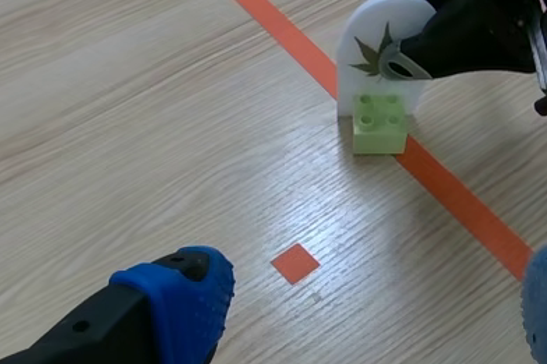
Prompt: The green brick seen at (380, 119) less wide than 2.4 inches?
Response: yes

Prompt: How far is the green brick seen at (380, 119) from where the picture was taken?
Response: 32.0 centimeters

